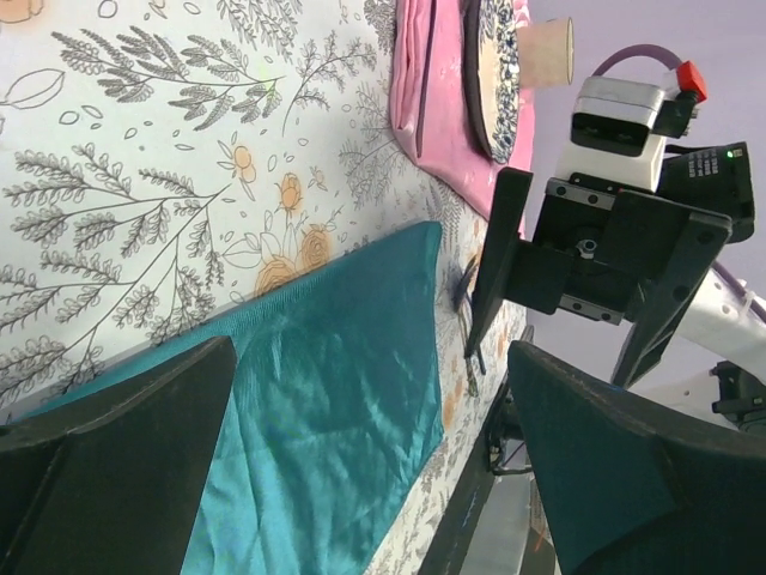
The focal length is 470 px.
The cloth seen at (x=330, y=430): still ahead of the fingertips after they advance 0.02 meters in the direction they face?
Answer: yes
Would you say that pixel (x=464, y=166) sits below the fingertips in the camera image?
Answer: No.
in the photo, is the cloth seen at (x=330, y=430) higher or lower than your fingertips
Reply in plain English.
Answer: In the photo, the cloth seen at (x=330, y=430) appears lower than the fingertips.
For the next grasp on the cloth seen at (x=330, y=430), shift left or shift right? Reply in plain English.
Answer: Left, no doubt.
